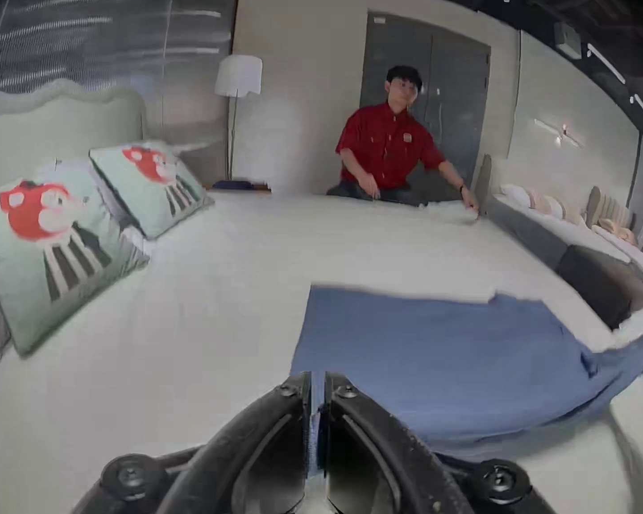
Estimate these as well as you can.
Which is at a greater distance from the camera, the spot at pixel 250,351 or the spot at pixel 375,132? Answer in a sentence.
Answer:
Measured from the camera, the farther of the spot at pixel 250,351 and the spot at pixel 375,132 is the spot at pixel 375,132.
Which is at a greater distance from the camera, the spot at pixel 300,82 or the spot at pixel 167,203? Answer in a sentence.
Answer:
Measured from the camera, the farther of the spot at pixel 300,82 and the spot at pixel 167,203 is the spot at pixel 300,82.
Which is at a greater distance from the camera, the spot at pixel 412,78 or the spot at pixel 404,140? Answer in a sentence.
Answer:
Measured from the camera, the farther of the spot at pixel 412,78 and the spot at pixel 404,140 is the spot at pixel 404,140.
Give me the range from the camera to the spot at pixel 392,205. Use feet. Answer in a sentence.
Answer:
The camera sees the spot at pixel 392,205 at a depth of 4.0 ft.
